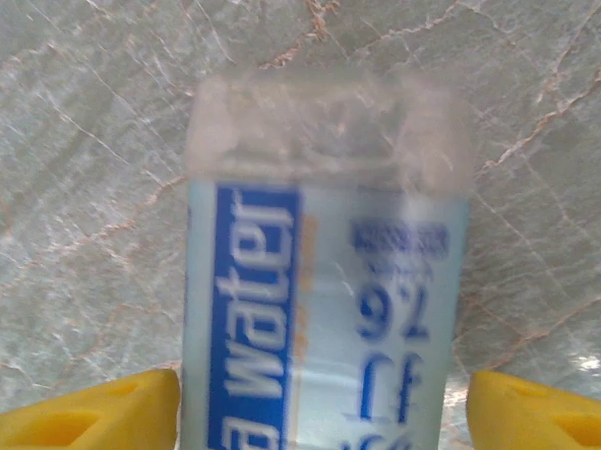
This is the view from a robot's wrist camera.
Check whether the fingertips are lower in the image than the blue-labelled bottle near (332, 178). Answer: Yes.
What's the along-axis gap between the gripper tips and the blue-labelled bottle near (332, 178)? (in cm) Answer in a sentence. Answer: Projected onto the approach axis, the distance from the fingertips to the blue-labelled bottle near (332, 178) comes to 0.5 centimetres.
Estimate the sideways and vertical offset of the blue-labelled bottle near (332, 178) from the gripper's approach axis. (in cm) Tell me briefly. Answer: You'd move 0.1 centimetres right and 5.0 centimetres up.
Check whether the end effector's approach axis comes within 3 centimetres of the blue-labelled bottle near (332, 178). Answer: No.
